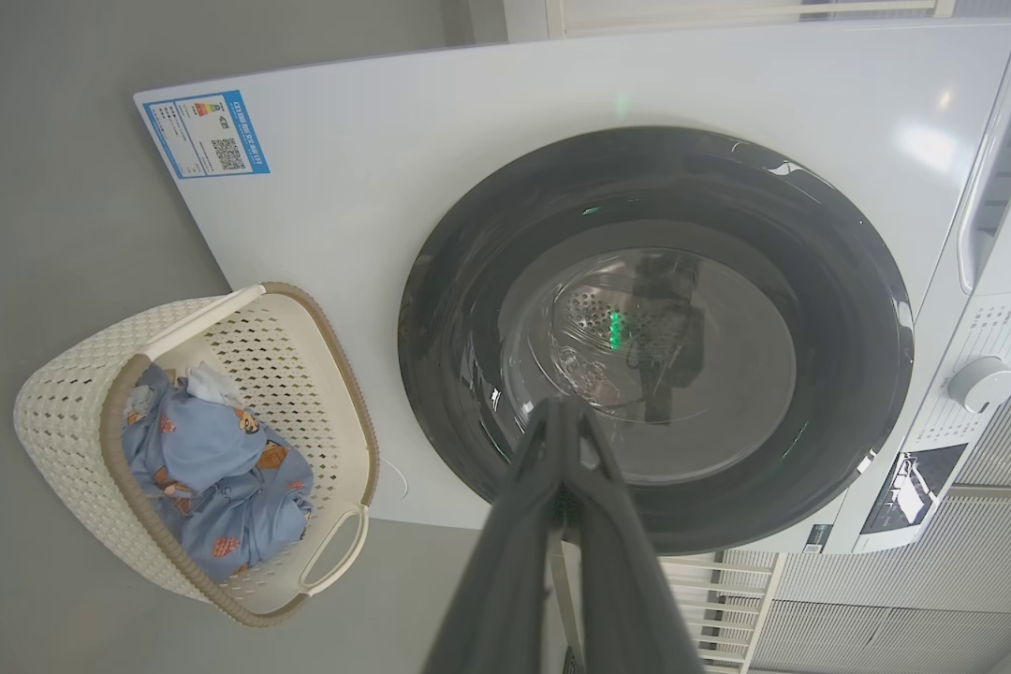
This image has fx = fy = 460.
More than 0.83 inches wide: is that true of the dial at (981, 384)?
Yep.

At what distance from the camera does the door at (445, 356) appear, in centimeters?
43.0 centimeters.

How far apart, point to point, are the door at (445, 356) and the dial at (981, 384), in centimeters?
48.2 centimeters.

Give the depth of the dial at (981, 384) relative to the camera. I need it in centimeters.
39.9 centimeters.

